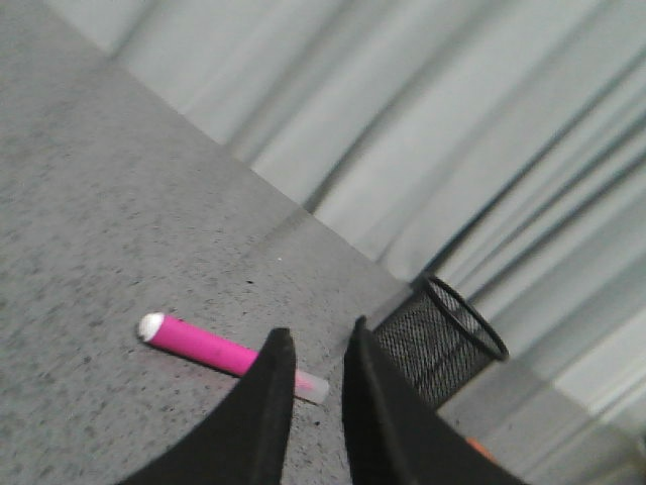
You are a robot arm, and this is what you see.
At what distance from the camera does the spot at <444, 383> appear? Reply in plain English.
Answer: The camera is separated from the spot at <444, 383> by 37.6 cm.
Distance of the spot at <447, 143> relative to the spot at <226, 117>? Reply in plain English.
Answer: Measured in 3D, the distance from the spot at <226, 117> to the spot at <447, 143> is 29.3 cm.
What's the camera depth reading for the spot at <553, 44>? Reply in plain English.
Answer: From the viewpoint of this photo, the spot at <553, 44> is 63.1 cm away.
